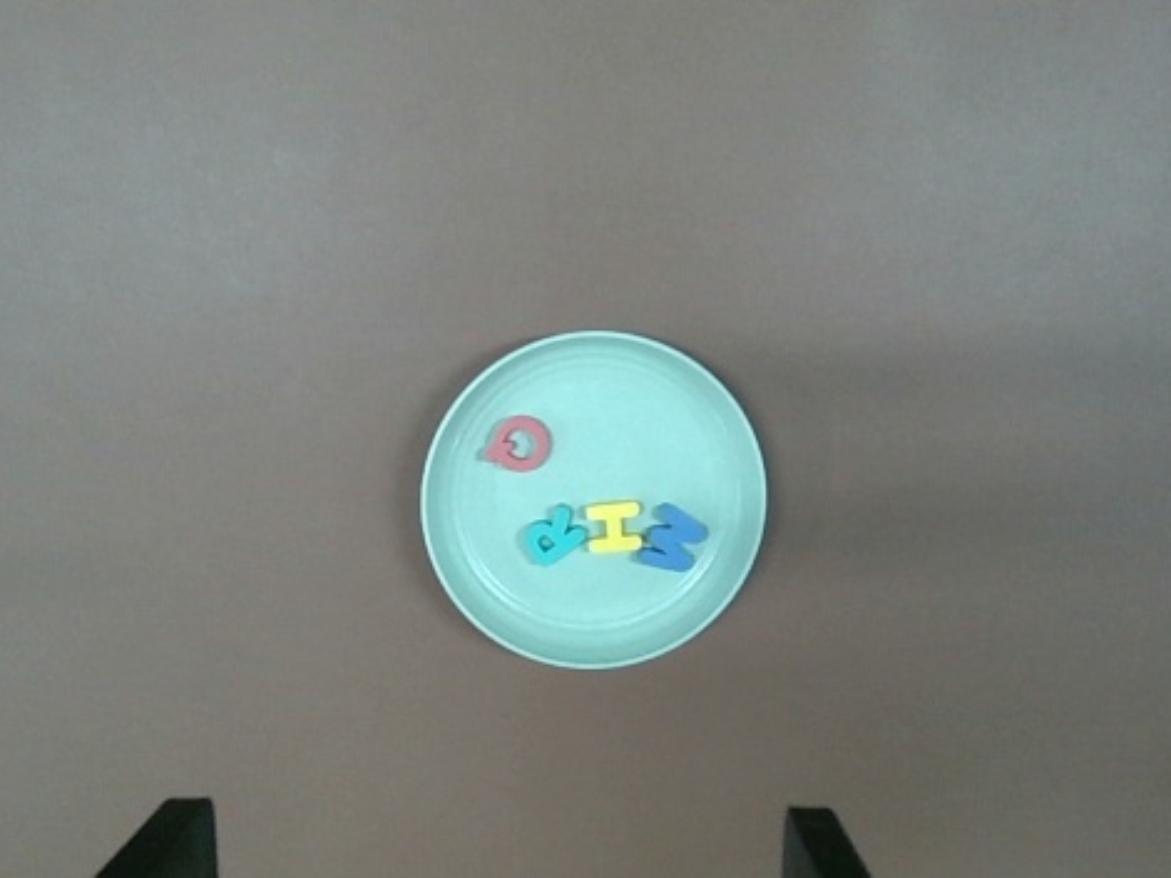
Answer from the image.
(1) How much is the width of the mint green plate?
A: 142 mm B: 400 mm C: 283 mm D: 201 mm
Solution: D: 201 mm
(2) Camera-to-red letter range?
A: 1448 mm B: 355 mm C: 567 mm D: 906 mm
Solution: C: 567 mm
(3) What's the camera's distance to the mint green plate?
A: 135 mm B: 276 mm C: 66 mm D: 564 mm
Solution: D: 564 mm
